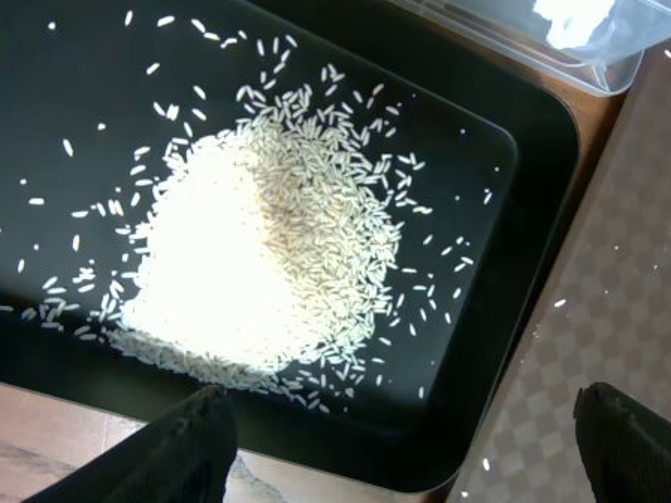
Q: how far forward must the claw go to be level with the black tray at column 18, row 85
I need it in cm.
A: 13.5 centimetres
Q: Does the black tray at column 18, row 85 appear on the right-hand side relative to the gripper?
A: No
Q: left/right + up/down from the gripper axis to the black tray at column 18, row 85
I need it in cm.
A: 15.8 centimetres to the left, 4.1 centimetres up
